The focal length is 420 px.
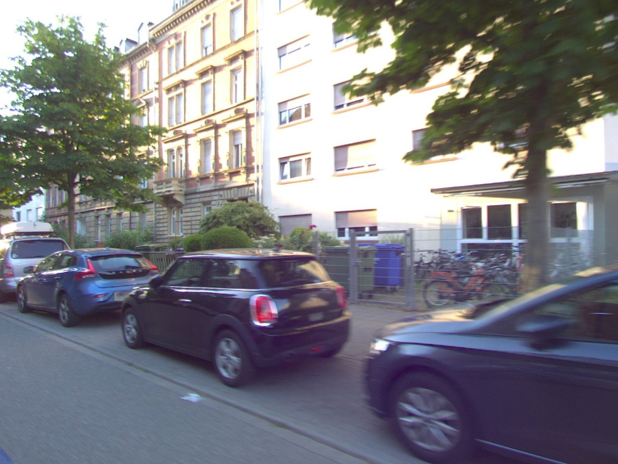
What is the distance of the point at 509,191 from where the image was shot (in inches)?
522

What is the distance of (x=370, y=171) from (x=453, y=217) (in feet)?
13.4

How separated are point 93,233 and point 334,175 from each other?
1056 inches

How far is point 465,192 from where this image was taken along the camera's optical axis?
556 inches

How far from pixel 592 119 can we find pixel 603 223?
1004 centimetres

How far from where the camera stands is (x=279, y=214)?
70.7 ft

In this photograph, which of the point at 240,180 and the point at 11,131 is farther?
the point at 240,180

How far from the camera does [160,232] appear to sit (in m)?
29.6

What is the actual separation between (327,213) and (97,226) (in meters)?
26.3

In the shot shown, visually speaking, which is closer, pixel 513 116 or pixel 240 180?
pixel 513 116

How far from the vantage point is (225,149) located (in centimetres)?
2469

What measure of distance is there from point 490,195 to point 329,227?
23.8ft

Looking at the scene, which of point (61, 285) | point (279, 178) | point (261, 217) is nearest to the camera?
point (61, 285)

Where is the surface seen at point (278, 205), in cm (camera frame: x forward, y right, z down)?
(2156, -151, -132)

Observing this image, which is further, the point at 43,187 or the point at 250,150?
the point at 250,150

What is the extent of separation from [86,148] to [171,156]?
16.7m

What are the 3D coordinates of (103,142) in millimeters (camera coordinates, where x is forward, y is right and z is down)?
(12812, -6135, -2617)

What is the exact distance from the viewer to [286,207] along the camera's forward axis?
2123 centimetres

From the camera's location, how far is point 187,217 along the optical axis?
2728 cm

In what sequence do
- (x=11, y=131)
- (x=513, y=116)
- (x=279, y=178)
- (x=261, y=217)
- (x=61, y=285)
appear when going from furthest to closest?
(x=279, y=178) → (x=261, y=217) → (x=11, y=131) → (x=61, y=285) → (x=513, y=116)

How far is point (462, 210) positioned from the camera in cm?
1510

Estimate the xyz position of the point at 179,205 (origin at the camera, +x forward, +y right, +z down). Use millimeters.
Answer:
(27961, -8491, -1695)

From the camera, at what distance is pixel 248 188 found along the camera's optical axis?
23.3 m
